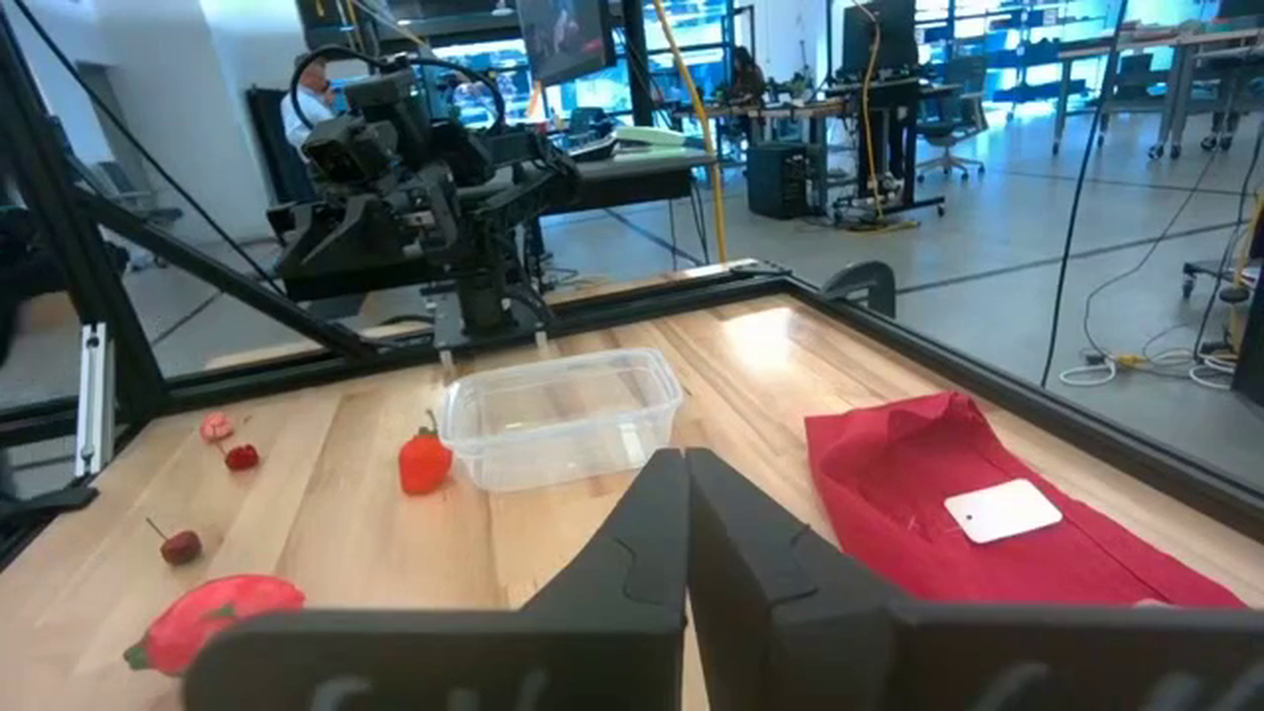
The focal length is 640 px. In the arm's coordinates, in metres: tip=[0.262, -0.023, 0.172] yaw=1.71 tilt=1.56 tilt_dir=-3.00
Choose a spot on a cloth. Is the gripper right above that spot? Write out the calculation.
Cloth: at (911, 453)
Where the gripper would land: below the picture
Offset right in the picture ≈ 0.141 m
Offset up in the picture ≈ 0.249 m
Picture right, in the arm's axes = (cos(yaw), sin(yaw)) = (cos(1.71), sin(1.71)) = (-0.139, 0.990)
Picture up, in the arm's axes = (-sin(yaw), cos(yaw)) = (-0.990, -0.139)
Move = offset right * picture right + offset up * picture up = 0.141 * (-0.139, 0.990) + 0.249 * (-0.990, -0.139) = (-0.266, 0.105) m
New position = tip + move = (0.262, -0.023) + (-0.266, 0.105) = (-0.004, 0.082) m
Length of the move = sqrt((-0.266)^2 + 0.105^2) = 0.286 m
Lined up (within 0.02 m)? 0.286 >= 0.02, so no
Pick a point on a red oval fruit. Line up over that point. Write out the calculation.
Red oval fruit: at (234, 599)
Where the gripper would land: below the picture
Offset right in the picture ≈ -0.233 m
Offset up in the picture ≈ 0.159 m
Picture right, in the arm's axes = (cos(yaw), sin(yaw)) = (cos(1.71), sin(1.71)) = (-0.139, 0.990)
Picture up, in the arm's axes = (-sin(yaw), cos(yaw)) = (-0.990, -0.139)
Move = offset right * picture right + offset up * picture up = -0.233 * (-0.139, 0.990) + 0.159 * (-0.990, -0.139) = (-0.125, -0.253) m
New position = tip + move = (0.262, -0.023) + (-0.125, -0.253) = (0.137, -0.276) m
Length of the move = sqrt((-0.125)^2 + (-0.253)^2) = 0.282 m
Already lined up (within 0.02 m)? 0.282 >= 0.02, so no
